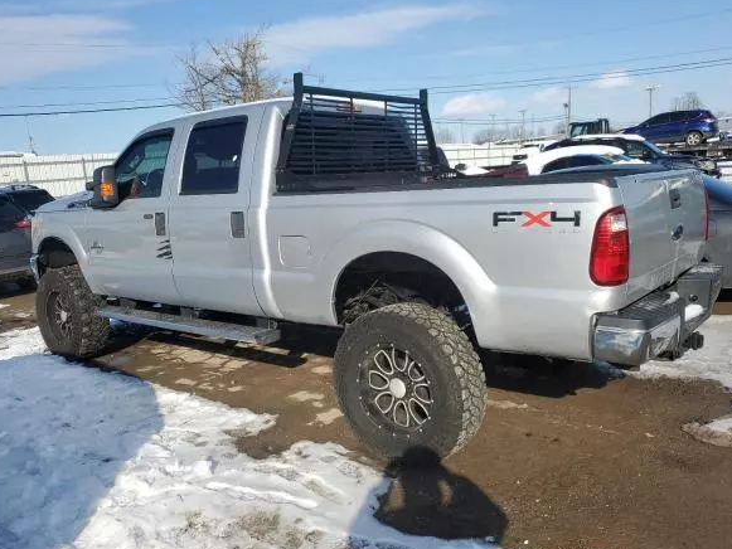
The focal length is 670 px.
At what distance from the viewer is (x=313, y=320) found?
442cm

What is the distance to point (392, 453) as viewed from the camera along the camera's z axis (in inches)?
151

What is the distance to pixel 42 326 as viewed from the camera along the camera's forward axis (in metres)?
6.61

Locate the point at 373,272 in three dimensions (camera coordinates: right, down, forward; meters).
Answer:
(0.05, -0.01, 4.22)

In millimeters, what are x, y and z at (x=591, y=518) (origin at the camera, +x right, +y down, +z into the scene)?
(1084, 1172, 3180)

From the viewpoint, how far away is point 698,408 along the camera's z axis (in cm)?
438

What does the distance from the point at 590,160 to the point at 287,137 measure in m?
9.18

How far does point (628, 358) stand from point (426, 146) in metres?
3.14

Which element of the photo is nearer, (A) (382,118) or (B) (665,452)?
(B) (665,452)

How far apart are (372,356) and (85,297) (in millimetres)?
3538

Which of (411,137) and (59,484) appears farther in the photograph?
(411,137)

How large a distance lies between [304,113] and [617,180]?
241cm

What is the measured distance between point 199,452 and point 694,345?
3105mm

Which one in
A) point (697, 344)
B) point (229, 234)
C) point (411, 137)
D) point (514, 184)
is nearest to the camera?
point (514, 184)

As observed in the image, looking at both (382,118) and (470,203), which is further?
(382,118)

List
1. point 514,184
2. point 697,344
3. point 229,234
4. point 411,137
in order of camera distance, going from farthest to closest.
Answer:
point 411,137 → point 229,234 → point 697,344 → point 514,184

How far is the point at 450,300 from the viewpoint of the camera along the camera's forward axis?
4.18 m

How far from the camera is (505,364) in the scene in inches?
216

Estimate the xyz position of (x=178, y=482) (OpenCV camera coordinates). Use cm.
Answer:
(-106, 117, 376)

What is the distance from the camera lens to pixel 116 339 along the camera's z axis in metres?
7.24

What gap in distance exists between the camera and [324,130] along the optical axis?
4.88 meters

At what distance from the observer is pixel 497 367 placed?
5.46 meters

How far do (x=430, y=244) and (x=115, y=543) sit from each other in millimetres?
2148
